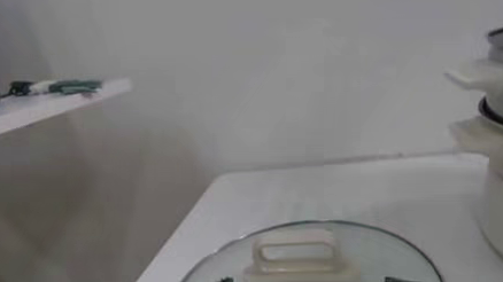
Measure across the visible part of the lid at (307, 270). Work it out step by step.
Actual span ≈ 28.3 cm
Opposite edges: (191, 270), (436, 270)
Span in pixels = 436 − 191 = 245 px
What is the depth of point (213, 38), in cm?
66.9
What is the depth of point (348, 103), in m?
0.687
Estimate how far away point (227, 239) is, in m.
0.529
